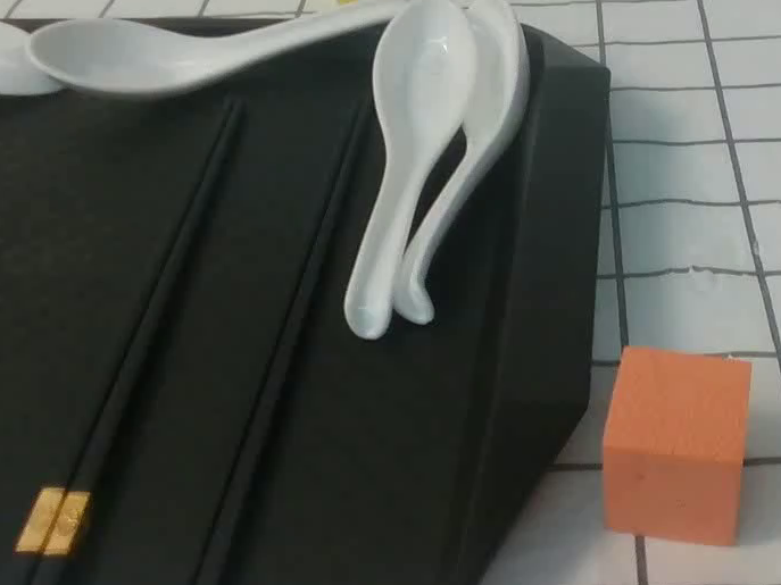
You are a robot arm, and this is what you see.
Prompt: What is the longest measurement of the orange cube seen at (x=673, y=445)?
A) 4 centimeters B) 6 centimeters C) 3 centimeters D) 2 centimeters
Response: A) 4 centimeters

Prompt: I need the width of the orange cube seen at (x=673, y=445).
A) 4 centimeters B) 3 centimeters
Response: B) 3 centimeters

